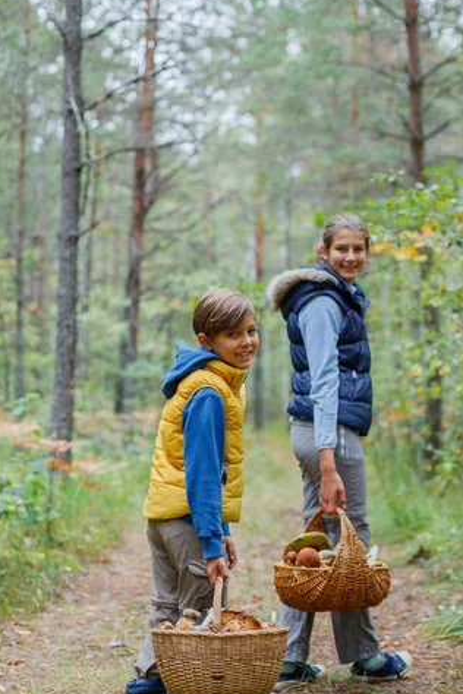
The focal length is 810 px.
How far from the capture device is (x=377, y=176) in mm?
6692

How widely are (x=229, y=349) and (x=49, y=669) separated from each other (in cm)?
228

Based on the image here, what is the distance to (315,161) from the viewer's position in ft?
68.1

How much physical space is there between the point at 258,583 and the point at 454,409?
9.57 ft

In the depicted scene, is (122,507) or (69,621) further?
(122,507)

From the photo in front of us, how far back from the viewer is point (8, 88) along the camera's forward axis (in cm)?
1231

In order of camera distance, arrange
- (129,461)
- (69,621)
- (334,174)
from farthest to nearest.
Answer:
(334,174)
(129,461)
(69,621)

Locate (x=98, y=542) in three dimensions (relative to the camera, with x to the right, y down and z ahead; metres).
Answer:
(-1.17, 1.73, 7.09)

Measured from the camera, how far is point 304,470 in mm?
4204

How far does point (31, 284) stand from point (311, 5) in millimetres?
16370

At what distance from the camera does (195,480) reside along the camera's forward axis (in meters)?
2.94

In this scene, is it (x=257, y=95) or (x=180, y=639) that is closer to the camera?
(x=180, y=639)

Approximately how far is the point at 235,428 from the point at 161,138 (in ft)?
43.6

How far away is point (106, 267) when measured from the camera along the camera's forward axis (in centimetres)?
3210

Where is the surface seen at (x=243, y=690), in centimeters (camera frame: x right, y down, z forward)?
(4, 121, 281)

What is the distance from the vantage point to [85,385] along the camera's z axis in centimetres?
1335

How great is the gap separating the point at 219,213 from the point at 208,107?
50.6 ft

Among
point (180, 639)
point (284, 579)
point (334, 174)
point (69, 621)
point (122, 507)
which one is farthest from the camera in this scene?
point (334, 174)

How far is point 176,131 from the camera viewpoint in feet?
48.5

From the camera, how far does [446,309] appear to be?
25.0ft

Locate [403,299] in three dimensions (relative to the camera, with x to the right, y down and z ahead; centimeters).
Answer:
(193, -53, 912)

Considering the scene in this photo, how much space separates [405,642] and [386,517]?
3.42m

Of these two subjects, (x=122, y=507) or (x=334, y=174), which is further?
(x=334, y=174)
